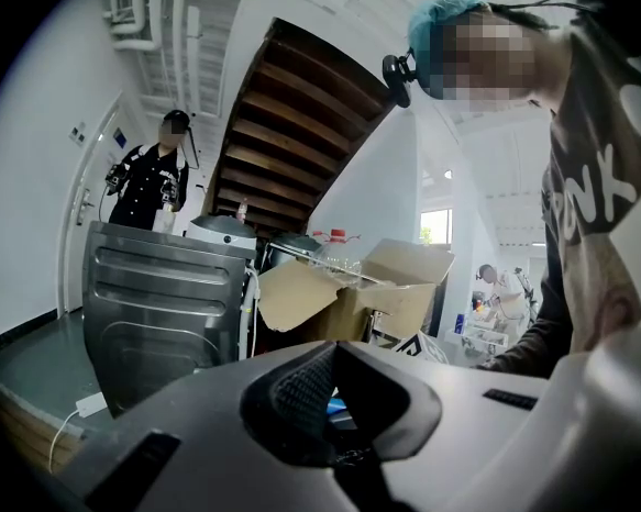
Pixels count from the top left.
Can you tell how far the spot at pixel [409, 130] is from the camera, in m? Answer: ~1.162 metres.
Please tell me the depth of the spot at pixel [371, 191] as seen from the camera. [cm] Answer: ~146.4 centimetres.
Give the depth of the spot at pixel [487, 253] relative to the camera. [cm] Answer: ~280.0 centimetres.
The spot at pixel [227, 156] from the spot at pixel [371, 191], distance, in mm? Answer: ~1490 millimetres.
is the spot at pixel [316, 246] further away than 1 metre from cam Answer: Yes.
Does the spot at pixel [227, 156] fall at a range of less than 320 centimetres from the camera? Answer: Yes.
